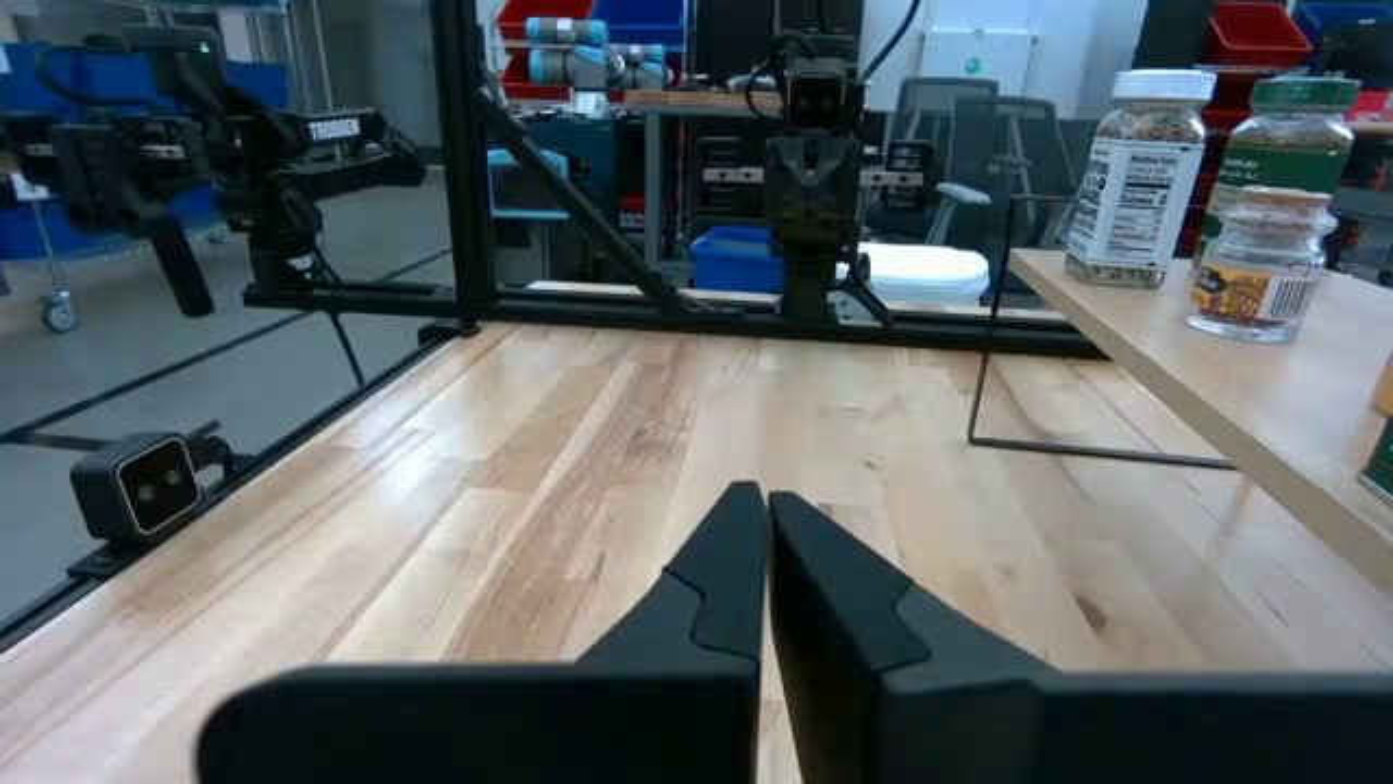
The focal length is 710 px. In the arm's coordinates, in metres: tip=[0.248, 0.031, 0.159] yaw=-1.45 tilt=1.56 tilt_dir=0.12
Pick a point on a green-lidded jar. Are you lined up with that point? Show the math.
Green-lidded jar: pixel (1289, 144)
Going straight down, the gripper lands: below the image
Gap right in the image ≈ 0.305 m
Gap up in the image ≈ 0.305 m
Image right, in the arm's axes = (cos(yaw), sin(yaw)) = (cos(-1.45), sin(-1.45)) = (0.121, -0.993)
Image up, in the arm's axes = (-sin(yaw), cos(yaw)) = (0.993, 0.121)
Move = gap right · image right + gap up · image up = 0.305 · (0.121, -0.993) + 0.305 · (0.993, 0.121) = (0.340, -0.266) m
Target = tip + move = (0.248, 0.031) + (0.340, -0.266) = (0.588, -0.235) m
Length of the move = √(0.340² + (-0.266)²) = 0.432 m
Lined up (within 0.02 m)? 0.432 ≥ 0.02, so no
